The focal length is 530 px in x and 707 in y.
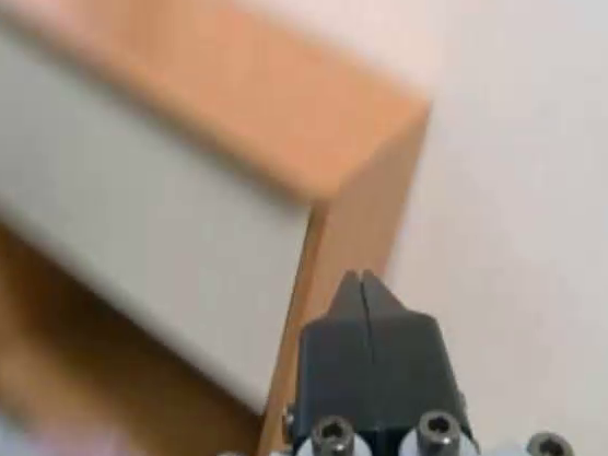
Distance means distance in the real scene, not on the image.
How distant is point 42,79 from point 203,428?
0.401m

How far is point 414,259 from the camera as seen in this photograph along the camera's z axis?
29.04 inches

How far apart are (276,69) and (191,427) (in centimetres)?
38.2

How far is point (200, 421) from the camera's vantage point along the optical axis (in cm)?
73.5

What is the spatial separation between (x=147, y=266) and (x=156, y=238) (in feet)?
0.090

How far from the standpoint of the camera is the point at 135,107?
449 millimetres

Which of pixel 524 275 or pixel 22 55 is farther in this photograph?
pixel 524 275

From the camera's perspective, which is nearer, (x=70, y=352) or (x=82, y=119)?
(x=82, y=119)

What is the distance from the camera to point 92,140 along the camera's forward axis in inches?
18.94

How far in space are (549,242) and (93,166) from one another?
0.523 meters

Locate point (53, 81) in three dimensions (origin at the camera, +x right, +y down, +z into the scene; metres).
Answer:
(-0.223, -0.098, 0.482)

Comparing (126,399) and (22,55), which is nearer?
(22,55)

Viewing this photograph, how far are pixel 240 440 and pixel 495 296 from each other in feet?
1.234

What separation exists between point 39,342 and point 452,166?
58.9 cm

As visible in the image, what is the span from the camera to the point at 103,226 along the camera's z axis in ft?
1.656

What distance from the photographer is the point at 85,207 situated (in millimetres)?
510

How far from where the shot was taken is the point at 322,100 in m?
0.547

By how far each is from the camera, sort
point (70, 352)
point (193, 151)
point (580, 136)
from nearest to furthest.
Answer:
point (193, 151) → point (580, 136) → point (70, 352)

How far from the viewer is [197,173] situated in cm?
43.8

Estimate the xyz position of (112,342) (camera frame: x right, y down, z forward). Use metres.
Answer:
(-0.280, 0.126, 0.784)

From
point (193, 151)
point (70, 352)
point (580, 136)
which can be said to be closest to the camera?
point (193, 151)

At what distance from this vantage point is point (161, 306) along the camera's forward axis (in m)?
0.500

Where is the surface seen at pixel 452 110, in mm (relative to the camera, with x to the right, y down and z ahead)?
(186, -110, 664)
